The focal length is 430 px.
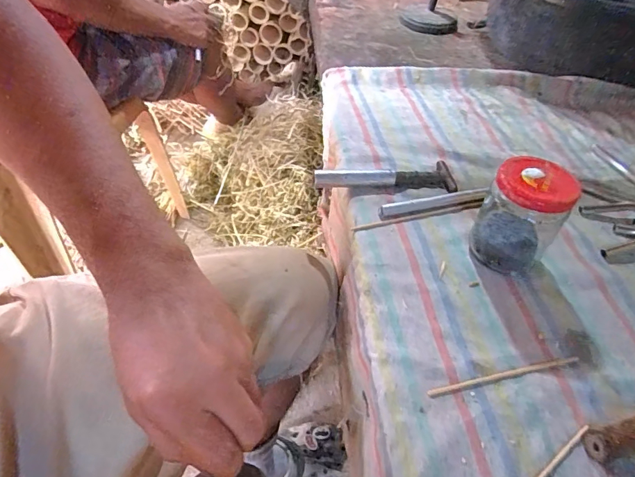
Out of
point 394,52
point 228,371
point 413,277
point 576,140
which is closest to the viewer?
point 228,371

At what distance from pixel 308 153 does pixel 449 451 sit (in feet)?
2.84

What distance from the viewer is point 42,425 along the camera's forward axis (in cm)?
31.8

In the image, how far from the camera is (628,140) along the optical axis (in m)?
0.58

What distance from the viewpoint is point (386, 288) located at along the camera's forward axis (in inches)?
15.07

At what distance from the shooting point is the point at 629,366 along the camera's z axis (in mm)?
343

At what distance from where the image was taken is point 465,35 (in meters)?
0.80

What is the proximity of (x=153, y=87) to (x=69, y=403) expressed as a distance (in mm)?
687

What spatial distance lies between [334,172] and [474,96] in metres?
0.30

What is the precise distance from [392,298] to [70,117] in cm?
27.8

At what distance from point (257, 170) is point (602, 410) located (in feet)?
2.97

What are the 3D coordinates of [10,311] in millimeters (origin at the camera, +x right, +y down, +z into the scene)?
(-267, 64, 373)

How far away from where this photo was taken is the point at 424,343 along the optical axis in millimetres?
347

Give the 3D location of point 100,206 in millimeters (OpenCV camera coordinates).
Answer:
(-133, -20, 262)

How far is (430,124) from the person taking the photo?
0.57 metres

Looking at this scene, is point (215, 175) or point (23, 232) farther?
point (215, 175)

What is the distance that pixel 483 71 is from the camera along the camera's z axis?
646mm

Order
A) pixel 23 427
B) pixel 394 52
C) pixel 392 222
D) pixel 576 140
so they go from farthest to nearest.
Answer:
pixel 394 52 > pixel 576 140 > pixel 392 222 > pixel 23 427

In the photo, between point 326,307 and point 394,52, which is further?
point 394,52

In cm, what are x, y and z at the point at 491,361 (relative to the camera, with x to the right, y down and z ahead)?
(13.8, 9.7, 33.9)

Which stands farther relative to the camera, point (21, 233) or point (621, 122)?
point (21, 233)

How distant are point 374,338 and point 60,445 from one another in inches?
9.86

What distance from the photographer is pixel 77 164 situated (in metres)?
0.27
